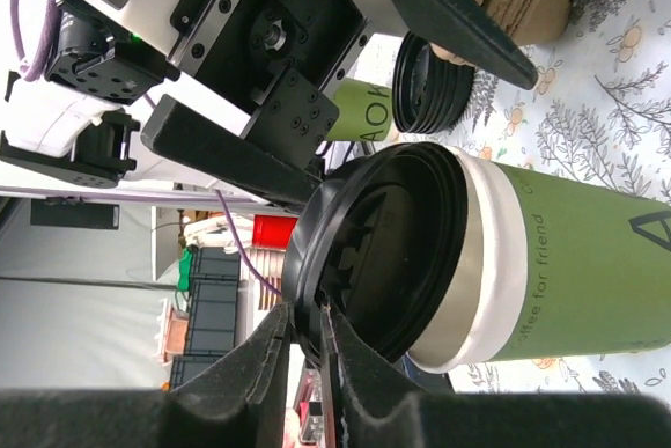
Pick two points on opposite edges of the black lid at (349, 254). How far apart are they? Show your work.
Real size ~ 5.8 cm
Endpoints: (286, 254), (459, 254)
Size in pixels = 459 - 286 = 173 px
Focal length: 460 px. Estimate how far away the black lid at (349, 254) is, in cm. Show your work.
Distance from the camera = focal length * real size / size in pixels = 460 * 5.8 / 173 = 15.4 cm
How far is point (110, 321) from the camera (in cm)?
312.9
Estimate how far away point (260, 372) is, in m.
0.09
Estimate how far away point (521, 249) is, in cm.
14.6
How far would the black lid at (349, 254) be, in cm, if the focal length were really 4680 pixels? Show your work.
Distance from the camera = focal length * real size / size in pixels = 4680 * 5.8 / 173 = 156.9 cm
